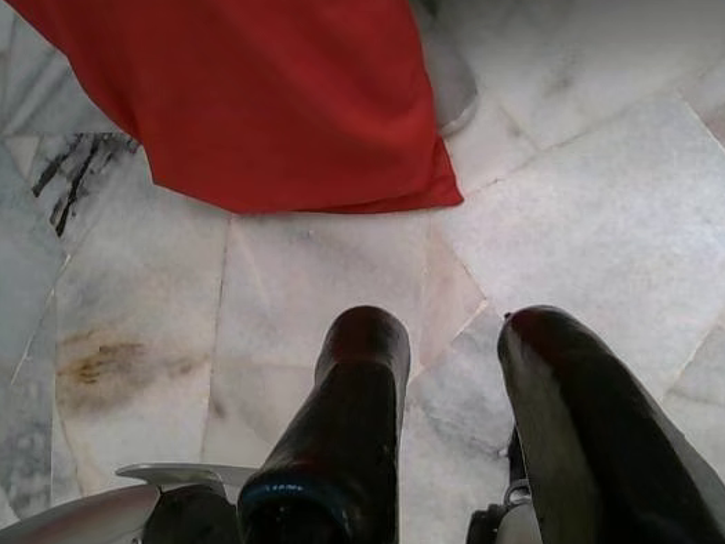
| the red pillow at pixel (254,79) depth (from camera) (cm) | 45.7 |
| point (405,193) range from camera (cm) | 62.2 |
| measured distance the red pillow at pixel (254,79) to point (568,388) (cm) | 43.6 |
